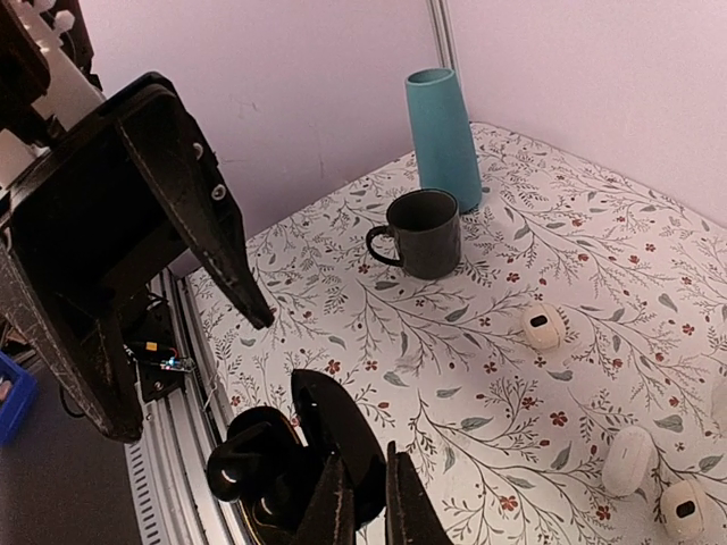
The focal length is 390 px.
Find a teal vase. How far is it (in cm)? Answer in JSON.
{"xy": [437, 112], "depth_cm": 47.8}
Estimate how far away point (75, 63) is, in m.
0.127
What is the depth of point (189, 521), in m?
0.326
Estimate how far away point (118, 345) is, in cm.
12.5
